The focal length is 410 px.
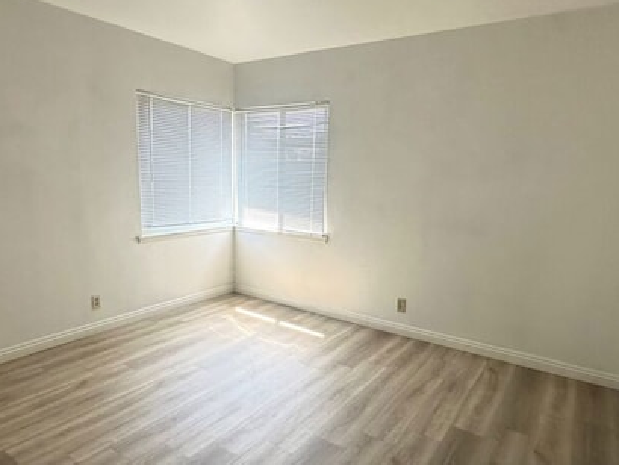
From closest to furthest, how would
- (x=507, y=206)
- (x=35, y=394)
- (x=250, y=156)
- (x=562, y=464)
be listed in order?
(x=562, y=464) < (x=35, y=394) < (x=507, y=206) < (x=250, y=156)

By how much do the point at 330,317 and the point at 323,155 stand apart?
5.11ft

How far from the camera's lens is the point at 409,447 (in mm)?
2066

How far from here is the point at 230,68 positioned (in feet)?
14.1

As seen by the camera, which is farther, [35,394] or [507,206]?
[507,206]

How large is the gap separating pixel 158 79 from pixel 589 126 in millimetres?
3345

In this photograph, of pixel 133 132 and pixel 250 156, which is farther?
pixel 250 156

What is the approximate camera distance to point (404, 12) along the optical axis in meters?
2.80

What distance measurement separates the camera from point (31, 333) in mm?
2974

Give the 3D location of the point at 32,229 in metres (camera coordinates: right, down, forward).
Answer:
(-1.98, -0.02, 2.92)

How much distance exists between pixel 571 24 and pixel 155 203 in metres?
3.45

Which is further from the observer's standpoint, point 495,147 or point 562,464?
point 495,147

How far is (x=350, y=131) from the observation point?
362cm

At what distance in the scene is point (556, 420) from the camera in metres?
2.33

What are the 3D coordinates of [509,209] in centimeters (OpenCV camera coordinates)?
(146, -16, 296)

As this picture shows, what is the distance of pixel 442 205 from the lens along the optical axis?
10.6 feet

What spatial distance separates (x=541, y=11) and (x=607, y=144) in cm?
97

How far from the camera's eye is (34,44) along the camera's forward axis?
280 centimetres

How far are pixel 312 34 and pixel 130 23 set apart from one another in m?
1.41

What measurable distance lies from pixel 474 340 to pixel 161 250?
9.43 feet

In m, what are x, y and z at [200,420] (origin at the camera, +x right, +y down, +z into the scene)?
(-0.61, 1.06, 2.25)

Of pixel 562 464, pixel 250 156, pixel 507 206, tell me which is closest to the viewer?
pixel 562 464

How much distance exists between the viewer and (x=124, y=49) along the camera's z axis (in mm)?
3335
